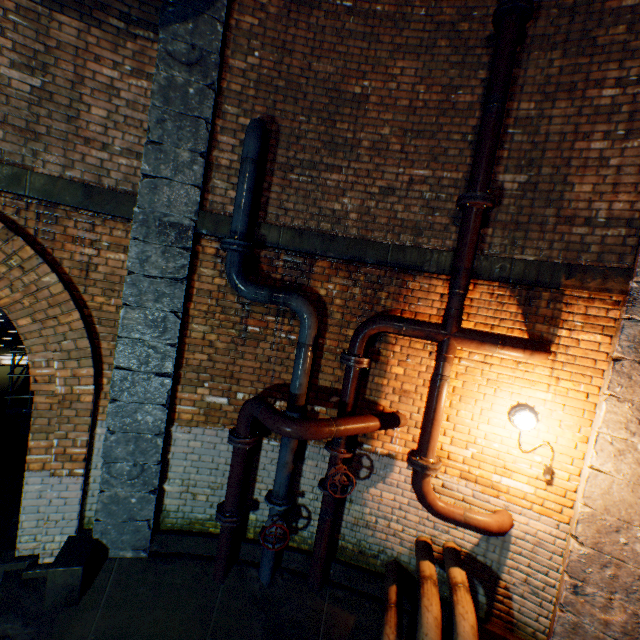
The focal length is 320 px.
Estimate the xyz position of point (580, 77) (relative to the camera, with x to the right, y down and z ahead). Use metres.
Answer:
(2.85, -2.66, 3.50)

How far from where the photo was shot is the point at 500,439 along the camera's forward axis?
377 centimetres

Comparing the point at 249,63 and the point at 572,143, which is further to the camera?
the point at 249,63

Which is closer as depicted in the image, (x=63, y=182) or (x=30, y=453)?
(x=63, y=182)

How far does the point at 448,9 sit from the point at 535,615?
714 cm

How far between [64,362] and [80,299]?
75cm

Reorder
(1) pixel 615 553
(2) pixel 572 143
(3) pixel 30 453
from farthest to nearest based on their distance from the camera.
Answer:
(3) pixel 30 453, (2) pixel 572 143, (1) pixel 615 553

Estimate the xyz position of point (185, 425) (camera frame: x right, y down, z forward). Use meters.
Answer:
(-1.78, 1.40, 4.25)

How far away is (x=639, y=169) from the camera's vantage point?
3283 mm

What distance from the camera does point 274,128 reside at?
4.07 m

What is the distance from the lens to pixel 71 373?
3.75 meters

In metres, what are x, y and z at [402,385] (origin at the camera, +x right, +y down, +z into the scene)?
(1.06, 0.84, 4.11)

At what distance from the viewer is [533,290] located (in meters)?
3.66

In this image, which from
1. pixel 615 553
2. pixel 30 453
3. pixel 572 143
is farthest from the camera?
pixel 30 453

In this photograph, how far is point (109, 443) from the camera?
153 inches

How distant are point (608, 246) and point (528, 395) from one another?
1792 millimetres

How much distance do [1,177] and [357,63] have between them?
4.23 meters

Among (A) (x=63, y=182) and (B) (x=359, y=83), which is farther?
(B) (x=359, y=83)

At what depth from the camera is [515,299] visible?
12.2 feet

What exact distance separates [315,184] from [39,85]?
123 inches

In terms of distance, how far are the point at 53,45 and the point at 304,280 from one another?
3.69 meters

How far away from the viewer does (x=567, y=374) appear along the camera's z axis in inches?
138

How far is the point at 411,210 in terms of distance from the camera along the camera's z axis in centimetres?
403
